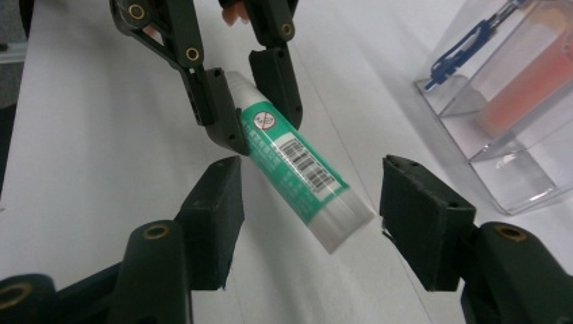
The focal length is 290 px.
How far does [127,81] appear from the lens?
20.8 cm

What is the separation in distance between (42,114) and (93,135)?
0.122 ft

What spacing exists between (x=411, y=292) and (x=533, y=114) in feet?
0.390

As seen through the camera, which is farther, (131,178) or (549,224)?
(549,224)

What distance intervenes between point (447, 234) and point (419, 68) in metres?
0.230

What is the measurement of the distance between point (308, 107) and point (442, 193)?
0.504ft

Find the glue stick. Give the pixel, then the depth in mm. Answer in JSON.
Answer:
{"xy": [297, 169], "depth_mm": 119}

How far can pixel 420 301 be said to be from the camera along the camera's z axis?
6.17 inches

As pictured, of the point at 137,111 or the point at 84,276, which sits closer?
the point at 84,276

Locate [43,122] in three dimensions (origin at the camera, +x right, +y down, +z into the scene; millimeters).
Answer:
(-151, -25, 182)

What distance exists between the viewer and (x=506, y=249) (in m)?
0.060

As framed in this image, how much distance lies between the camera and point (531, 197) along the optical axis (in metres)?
0.201

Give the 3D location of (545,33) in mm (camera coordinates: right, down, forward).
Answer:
(132, -66, 149)

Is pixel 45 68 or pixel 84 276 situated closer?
pixel 84 276

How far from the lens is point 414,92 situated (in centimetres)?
24.3

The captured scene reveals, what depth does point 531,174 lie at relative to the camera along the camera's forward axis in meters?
0.211

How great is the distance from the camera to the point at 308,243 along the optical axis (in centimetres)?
16.5

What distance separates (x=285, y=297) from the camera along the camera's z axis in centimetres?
14.9
